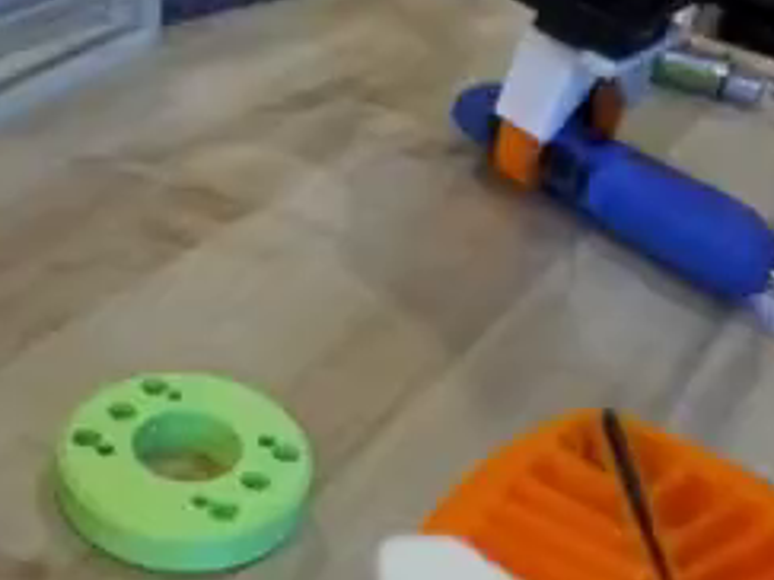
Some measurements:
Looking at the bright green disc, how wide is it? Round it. 8 cm
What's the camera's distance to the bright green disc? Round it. 42 cm
